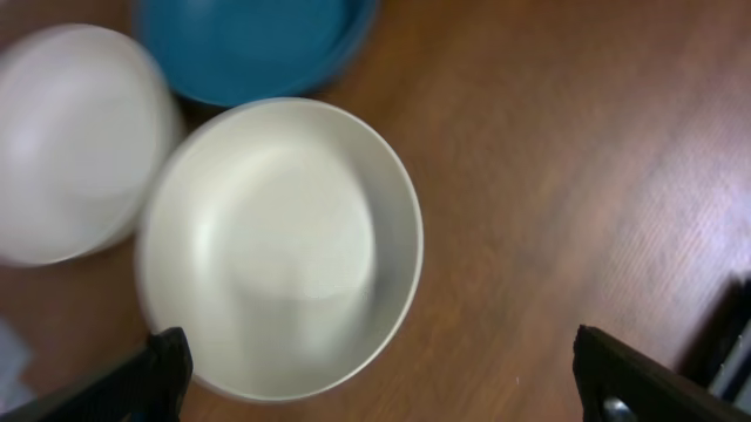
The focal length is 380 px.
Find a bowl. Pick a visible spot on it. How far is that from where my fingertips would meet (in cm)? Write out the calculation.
Where the fingertips would meet: pixel (371, 349), depth ≈ 9.5 cm
Bowl: pixel (279, 240), depth ≈ 29.7 cm
Ahead = object depth - fingertip depth = 29.7 - 9.5 = 20.2 cm
Right of the fingertips ≈ -7.2 cm
Down from the fingertips ≈ -1.0 cm
Distance = sqrt(ahead^2 + right^2 + down^2) = sqrt(20.2^2 + (-7.2)^2 + (-1.0)^2) = 21.5 cm
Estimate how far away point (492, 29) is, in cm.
29.2
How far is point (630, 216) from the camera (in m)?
0.25
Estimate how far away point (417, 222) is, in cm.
26.8
